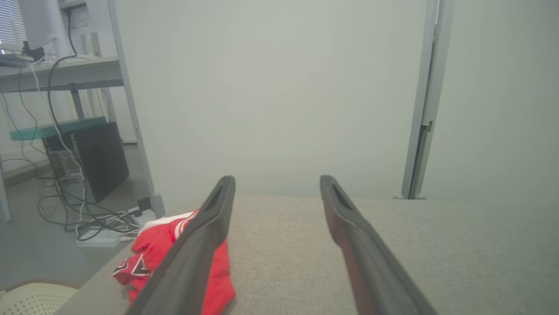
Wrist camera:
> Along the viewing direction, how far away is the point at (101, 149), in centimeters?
135 cm
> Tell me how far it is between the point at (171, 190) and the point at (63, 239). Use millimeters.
665 mm
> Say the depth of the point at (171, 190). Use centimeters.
84 cm
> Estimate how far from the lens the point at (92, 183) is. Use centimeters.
122 cm
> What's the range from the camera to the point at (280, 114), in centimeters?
71 cm
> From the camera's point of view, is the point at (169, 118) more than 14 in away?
Yep
